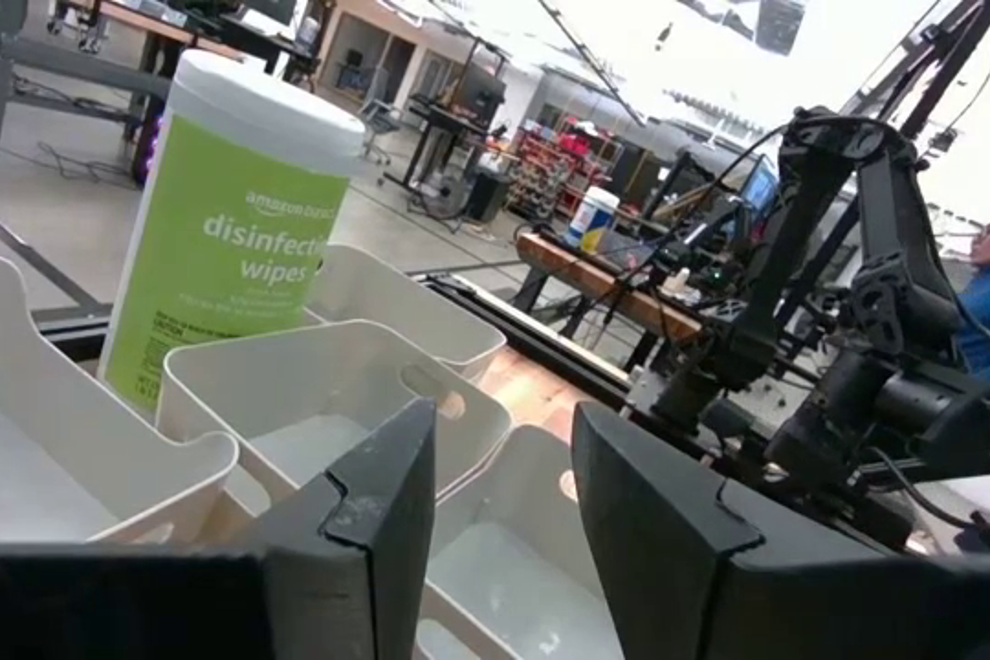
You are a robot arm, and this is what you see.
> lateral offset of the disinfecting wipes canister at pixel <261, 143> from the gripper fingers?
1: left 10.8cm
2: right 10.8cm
1
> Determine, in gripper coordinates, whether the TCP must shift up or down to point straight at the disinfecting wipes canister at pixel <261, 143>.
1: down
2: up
2
